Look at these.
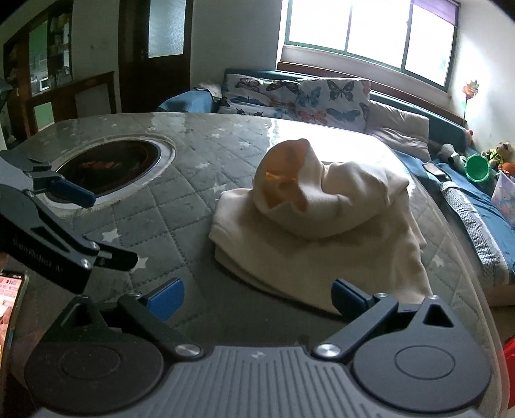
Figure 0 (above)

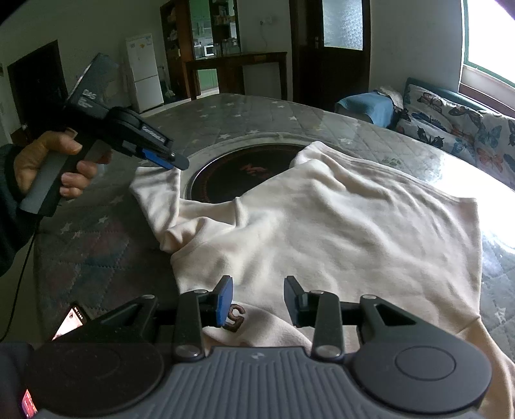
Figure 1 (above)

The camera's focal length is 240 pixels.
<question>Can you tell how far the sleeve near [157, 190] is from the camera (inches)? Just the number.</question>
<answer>12.2</answer>
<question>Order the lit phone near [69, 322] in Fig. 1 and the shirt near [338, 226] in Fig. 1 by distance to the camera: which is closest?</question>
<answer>lit phone</answer>
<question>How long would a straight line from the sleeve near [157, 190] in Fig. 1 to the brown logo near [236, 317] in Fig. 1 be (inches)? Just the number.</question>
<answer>8.8</answer>
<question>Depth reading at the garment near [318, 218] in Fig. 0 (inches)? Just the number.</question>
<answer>8.8</answer>
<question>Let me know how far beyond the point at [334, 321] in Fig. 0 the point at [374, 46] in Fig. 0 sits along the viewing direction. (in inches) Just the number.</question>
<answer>66.1</answer>
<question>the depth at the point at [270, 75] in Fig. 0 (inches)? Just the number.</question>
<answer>66.6</answer>
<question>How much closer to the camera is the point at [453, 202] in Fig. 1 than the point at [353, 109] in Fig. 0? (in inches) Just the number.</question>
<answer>52.6</answer>
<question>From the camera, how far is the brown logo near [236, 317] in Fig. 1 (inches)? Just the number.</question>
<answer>6.4</answer>
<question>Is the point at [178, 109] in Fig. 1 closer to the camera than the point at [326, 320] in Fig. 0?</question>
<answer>No.</answer>
